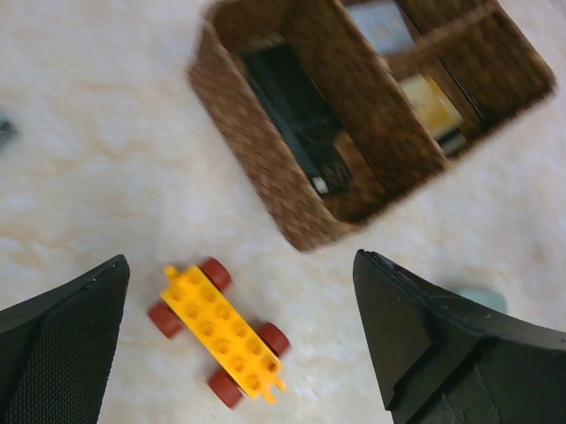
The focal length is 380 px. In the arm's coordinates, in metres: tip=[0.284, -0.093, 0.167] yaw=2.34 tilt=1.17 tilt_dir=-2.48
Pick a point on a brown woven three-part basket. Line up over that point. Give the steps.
Brown woven three-part basket: at (473, 52)
Where the gripper would land: (201, 288)
Gap right in the picture ≈ 0.254 m
Gap up in the picture ≈ 0.233 m
Picture right, in the arm's axes = (cos(yaw), sin(yaw)) = (cos(2.34), sin(2.34)) = (-0.696, 0.718)
Picture up, in the arm's axes = (-sin(yaw), cos(yaw)) = (-0.718, -0.696)
Move = gap right × picture right + gap up × picture up = 0.254 × (-0.696, 0.718) + 0.233 × (-0.718, -0.696) = (-0.344, 0.020) m
New position = tip + move = (0.284, -0.093) + (-0.344, 0.020) = (-0.060, -0.073) m
Distance to move = √((-0.344)² + 0.020²) = 0.345 m
Already lined up (within 0.02 m)? 0.345 ≥ 0.02, so no
